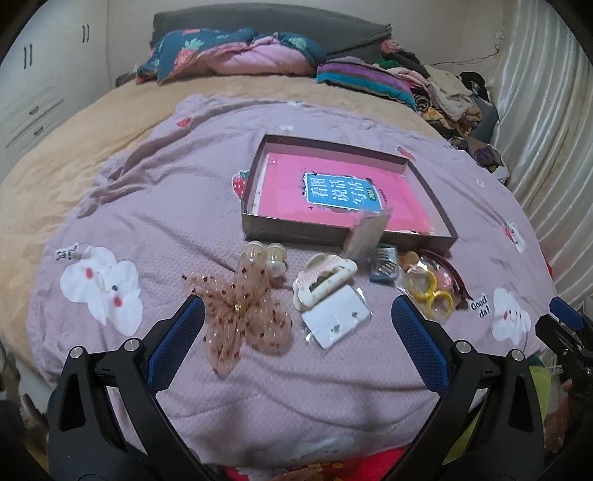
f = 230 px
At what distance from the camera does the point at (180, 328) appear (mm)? Looking through the camera, the point at (180, 328) is about 80 millimeters away.
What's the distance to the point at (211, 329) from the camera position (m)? Relative to the camera, the point at (211, 329) sits at a depth of 0.178 meters.
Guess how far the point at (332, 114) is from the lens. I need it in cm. The point at (332, 114) has a depth from the camera of 62.0 centimeters.
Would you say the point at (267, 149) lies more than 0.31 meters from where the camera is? Yes
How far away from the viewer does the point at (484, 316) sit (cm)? The estimated depth of the point at (484, 316) from the camera is 23.4 centimeters.
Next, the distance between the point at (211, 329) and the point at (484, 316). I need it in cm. A straight line from the point at (211, 329) to the point at (484, 316) would be 35.7 centimeters long.
